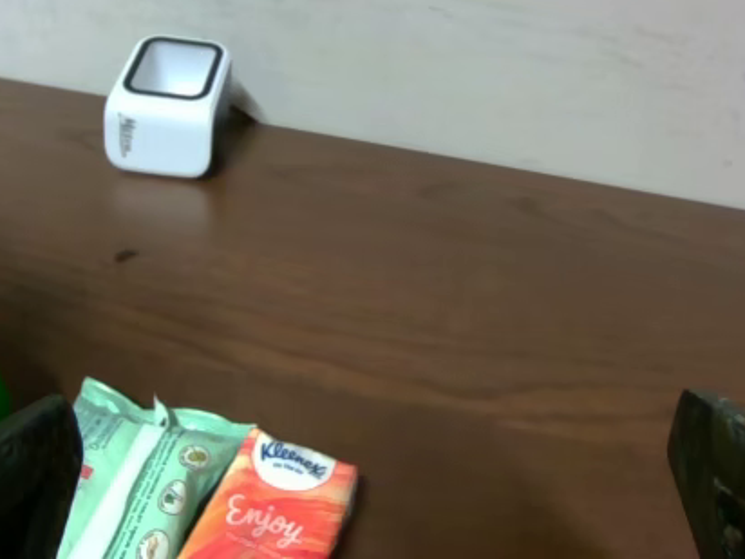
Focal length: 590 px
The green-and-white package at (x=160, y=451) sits 17.1 cm from the gripper's fingertips.
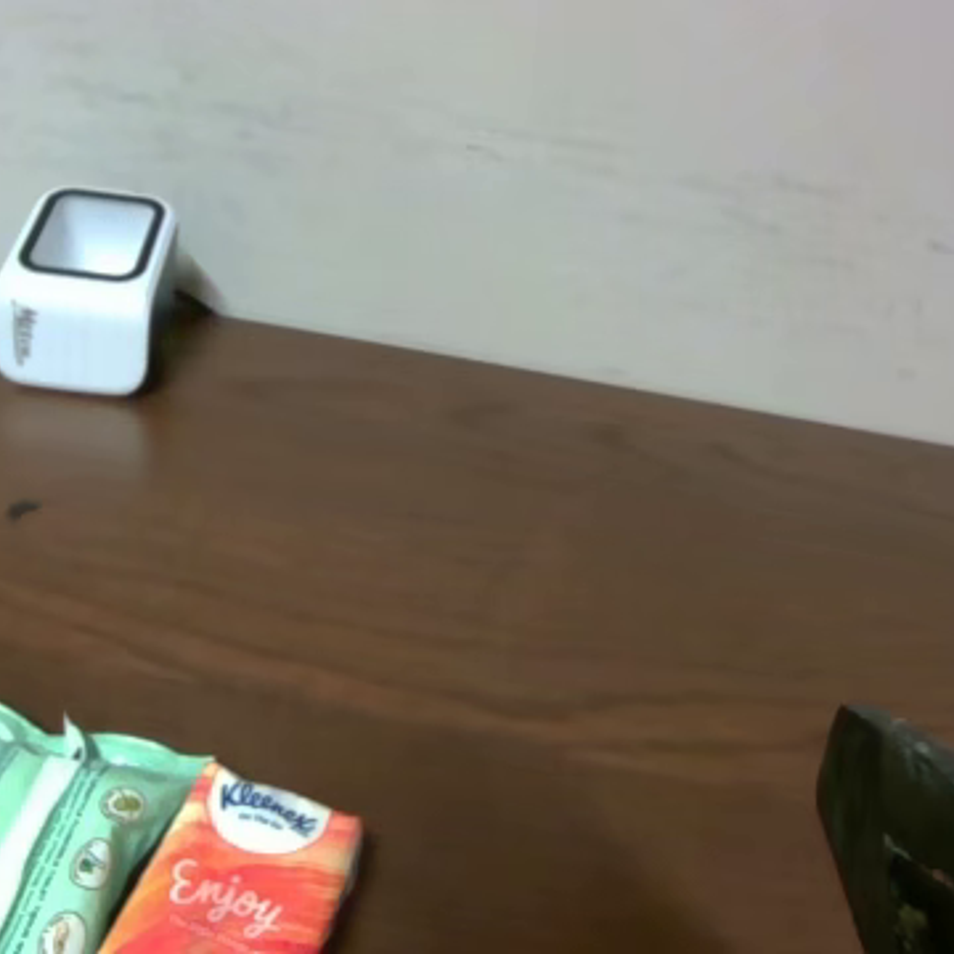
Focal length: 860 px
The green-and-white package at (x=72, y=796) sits 17.1 cm from the gripper's fingertips.
